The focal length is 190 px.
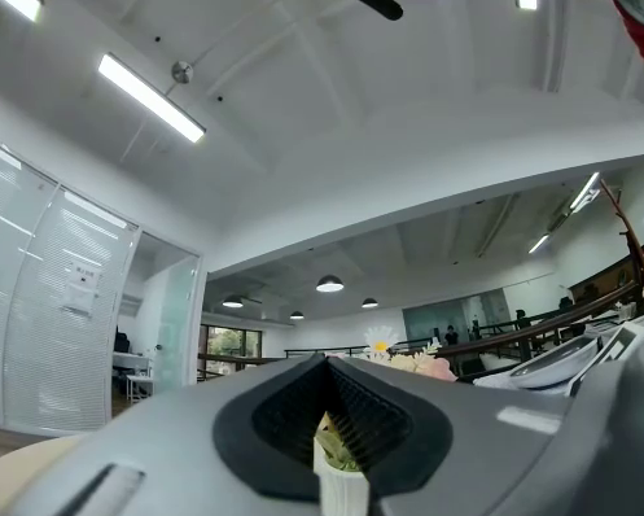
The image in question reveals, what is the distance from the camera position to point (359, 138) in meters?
2.259

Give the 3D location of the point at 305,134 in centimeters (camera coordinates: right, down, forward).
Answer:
(-24.2, -176.9, 252.1)

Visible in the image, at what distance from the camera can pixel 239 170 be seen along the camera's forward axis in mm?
2800

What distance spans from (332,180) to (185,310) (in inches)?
101.92

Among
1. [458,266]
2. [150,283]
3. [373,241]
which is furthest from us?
[458,266]

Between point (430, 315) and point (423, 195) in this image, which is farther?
point (430, 315)

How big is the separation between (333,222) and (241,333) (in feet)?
22.760

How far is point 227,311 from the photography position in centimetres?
553.8

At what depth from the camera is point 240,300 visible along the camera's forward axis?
4.865m

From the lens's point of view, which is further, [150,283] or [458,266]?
[458,266]

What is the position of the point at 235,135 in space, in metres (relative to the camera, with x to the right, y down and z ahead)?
(-1.183, -1.676, 2.297)

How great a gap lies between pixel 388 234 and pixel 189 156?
14.684 feet

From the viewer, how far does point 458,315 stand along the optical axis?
5878 millimetres

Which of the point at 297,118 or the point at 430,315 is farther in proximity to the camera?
the point at 430,315

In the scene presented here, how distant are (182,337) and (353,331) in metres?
5.753

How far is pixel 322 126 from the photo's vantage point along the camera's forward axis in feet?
7.969

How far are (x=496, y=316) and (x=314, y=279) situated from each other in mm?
6628

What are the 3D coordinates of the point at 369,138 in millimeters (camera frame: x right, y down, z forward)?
(593, -1497, 2182)

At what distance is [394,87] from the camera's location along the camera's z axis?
1.939 metres

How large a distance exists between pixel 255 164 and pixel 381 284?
601.8 cm

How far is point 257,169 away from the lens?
2.803 meters

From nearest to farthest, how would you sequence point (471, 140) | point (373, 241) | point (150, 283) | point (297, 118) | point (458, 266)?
point (471, 140), point (297, 118), point (150, 283), point (373, 241), point (458, 266)

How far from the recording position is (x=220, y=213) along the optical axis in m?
3.148
